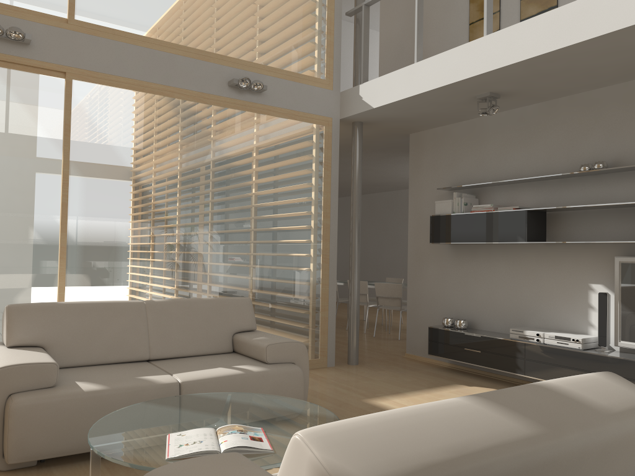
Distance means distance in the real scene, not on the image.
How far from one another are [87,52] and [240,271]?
233cm

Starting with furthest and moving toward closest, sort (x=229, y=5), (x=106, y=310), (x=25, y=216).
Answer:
(x=229, y=5), (x=25, y=216), (x=106, y=310)

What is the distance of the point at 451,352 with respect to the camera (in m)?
5.66

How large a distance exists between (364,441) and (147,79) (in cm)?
444

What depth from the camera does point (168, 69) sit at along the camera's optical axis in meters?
4.96

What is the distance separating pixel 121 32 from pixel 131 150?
3.34 feet

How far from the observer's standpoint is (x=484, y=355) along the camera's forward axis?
5.31 m

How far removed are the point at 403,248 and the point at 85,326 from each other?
9183mm

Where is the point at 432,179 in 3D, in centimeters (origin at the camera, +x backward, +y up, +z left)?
(-637, 68, -133)

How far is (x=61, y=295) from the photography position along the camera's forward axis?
444 centimetres

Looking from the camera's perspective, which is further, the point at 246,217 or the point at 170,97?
the point at 246,217

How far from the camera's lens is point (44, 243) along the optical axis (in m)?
4.40

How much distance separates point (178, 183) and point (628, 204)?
3.76 m

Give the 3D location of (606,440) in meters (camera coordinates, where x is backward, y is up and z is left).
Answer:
(-1.43, -0.53, -0.75)

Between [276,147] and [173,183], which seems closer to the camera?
[173,183]

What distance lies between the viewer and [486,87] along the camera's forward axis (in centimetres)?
482

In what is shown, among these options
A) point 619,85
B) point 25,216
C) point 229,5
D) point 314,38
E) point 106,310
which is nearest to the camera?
point 106,310

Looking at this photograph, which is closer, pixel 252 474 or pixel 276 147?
pixel 252 474

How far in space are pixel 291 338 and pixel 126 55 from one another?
10.1 feet

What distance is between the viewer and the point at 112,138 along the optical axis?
184 inches

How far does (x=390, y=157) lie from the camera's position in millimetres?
8330

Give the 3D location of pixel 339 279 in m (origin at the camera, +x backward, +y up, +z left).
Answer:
(-14.13, -1.06, -0.57)

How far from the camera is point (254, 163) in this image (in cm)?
545
